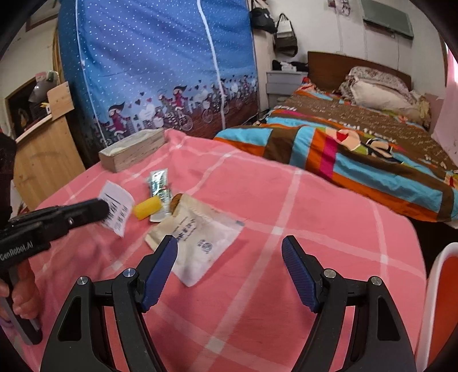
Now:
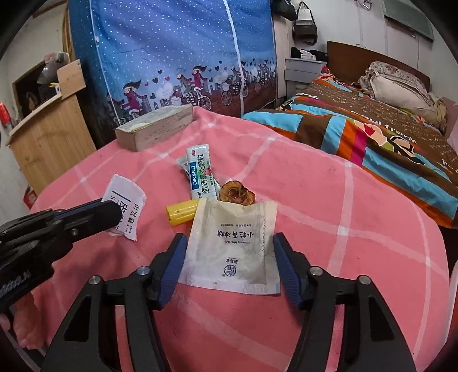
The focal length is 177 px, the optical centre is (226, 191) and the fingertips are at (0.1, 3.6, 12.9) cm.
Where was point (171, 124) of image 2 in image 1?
[145, 147]
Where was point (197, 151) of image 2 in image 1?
[158, 173]
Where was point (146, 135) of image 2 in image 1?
[124, 158]
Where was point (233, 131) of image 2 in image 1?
[195, 151]
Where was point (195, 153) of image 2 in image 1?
[157, 174]
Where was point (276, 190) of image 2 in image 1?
[220, 199]
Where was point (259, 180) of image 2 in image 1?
[207, 191]
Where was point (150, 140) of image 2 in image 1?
[127, 162]
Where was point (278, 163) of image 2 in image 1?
[228, 176]
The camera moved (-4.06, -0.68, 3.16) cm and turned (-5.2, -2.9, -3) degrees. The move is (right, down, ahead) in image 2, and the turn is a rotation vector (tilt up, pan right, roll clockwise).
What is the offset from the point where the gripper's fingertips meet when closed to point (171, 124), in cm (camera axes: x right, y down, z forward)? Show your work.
Same point in image 1: (145, 147)
Lens distortion: too large to triangulate
Depth by eye: about 26.2 cm
Right of the camera: about -9.1 cm
Down from the camera: about -10.7 cm
From the fingertips = (right, down, depth) - fingertips = (-9.1, -10.7, 26.2) - (0.1, 3.6, 12.9) = (-9.2, -14.3, 13.3) cm
Between the fingers? no
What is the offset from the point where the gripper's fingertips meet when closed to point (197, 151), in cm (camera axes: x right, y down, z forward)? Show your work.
Same point in image 1: (158, 173)
Lens distortion: too large to triangulate
Depth by eye: about 16.6 cm
Right of the camera: about -2.9 cm
Down from the camera: about -3.8 cm
From the fingertips = (right, down, depth) - fingertips = (-2.9, -3.8, 16.6) - (0.1, 3.6, 12.9) = (-3.0, -7.4, 3.7) cm
Between the fingers? no
